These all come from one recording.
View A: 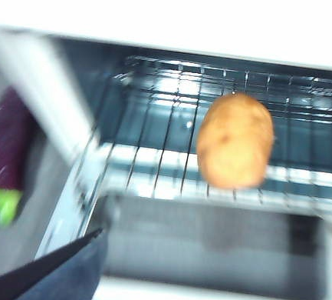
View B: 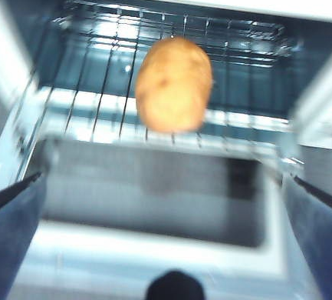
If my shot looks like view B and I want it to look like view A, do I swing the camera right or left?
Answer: Left
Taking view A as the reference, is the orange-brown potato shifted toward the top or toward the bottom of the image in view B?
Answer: Toward the top
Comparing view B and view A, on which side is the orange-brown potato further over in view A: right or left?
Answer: Right
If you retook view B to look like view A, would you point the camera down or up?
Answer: Up
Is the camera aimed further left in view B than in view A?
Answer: No
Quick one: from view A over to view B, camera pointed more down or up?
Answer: Down
